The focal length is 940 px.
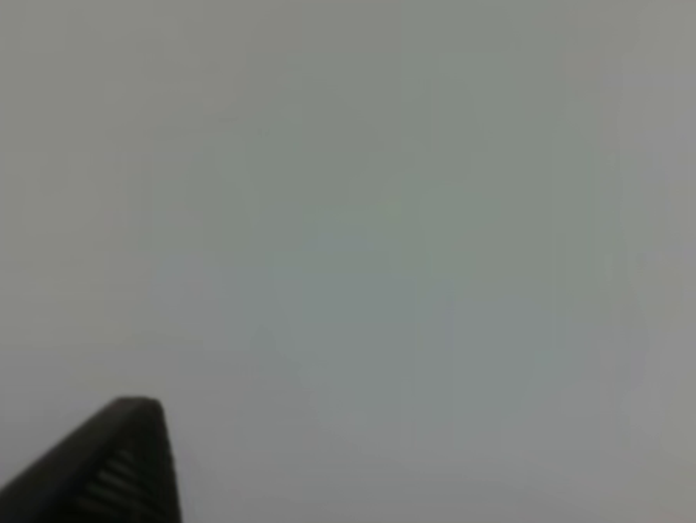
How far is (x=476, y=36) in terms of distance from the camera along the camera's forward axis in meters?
0.47

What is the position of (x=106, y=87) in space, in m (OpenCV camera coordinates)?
(-0.118, -0.085, 0.466)

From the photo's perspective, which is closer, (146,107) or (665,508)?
(665,508)

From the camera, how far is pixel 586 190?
0.40 meters

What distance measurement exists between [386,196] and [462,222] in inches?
1.42

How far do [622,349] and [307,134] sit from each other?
17.4 centimetres

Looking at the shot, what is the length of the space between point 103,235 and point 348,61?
0.15 meters

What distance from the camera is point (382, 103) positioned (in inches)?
17.42

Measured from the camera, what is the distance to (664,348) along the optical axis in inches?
13.69

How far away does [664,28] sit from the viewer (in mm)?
455

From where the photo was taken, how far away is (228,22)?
489 mm

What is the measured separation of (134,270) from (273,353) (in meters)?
0.07

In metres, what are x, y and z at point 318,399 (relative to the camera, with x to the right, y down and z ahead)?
(-0.011, 0.050, 0.349)

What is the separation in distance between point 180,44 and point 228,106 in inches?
2.18

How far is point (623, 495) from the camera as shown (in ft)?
1.03

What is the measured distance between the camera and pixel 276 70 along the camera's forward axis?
46.3cm

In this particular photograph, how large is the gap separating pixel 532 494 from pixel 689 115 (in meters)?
0.20

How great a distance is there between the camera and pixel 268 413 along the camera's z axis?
34.8cm

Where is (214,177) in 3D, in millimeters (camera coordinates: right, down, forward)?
(-59, -37, 423)

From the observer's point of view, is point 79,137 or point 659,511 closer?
point 659,511
